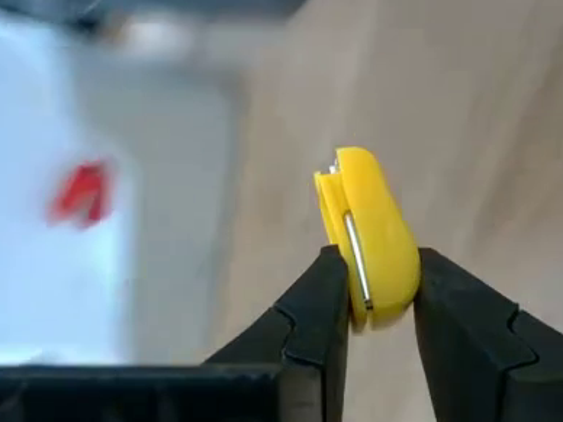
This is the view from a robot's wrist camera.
Give me the depth of the spot at (71, 206). (Unit: inches)

12.2 in

Give me the depth of the spot at (292, 332). (Unit: inches)

2.6 in

Give me the depth of the spot at (150, 181). (Unit: inches)

8.0 in

Give me the depth of the spot at (427, 90). (Unit: inches)

5.9 in

